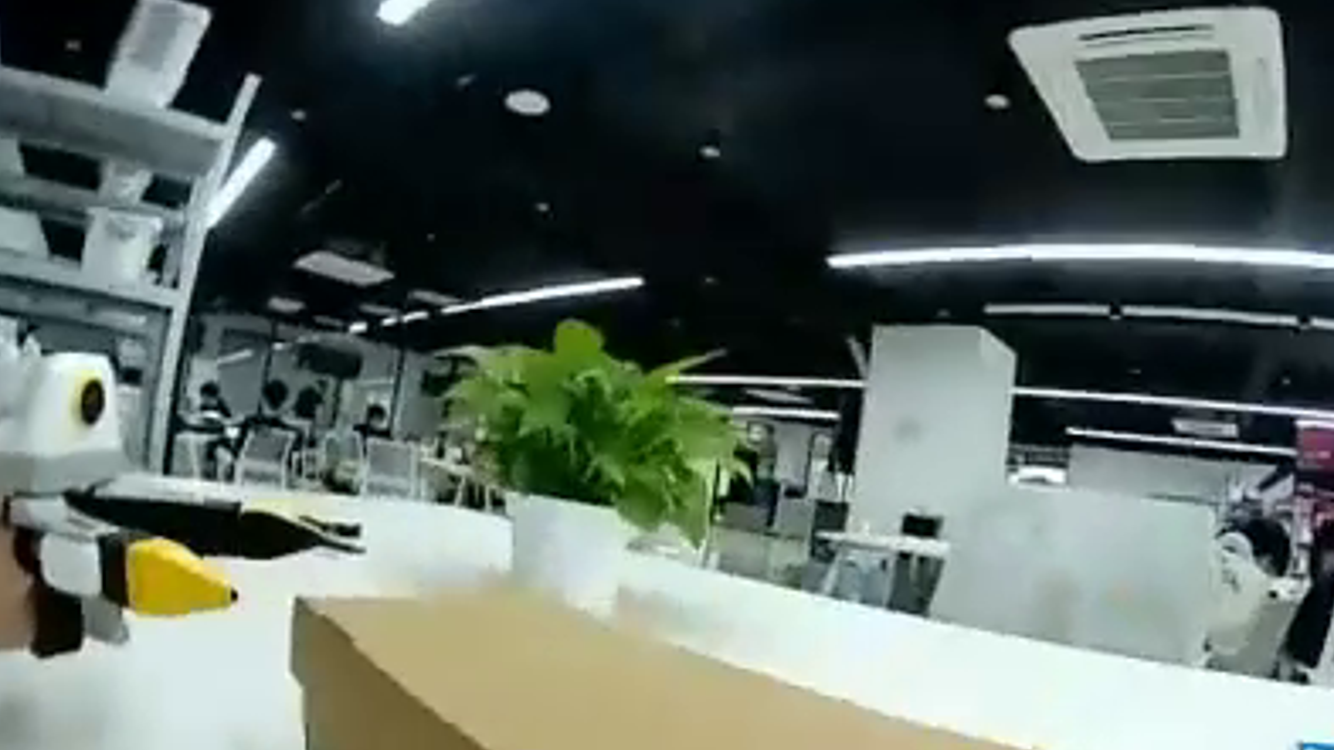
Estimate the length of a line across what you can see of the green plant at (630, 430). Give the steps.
Actual size ≈ 36.4 cm
Edge pixels: (459, 382), (737, 460)
Apparent size = √((737 − 459)² + (460 − 382)²) = 289 px
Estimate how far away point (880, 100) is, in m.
2.670
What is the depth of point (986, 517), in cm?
117.1
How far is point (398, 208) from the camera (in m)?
4.422
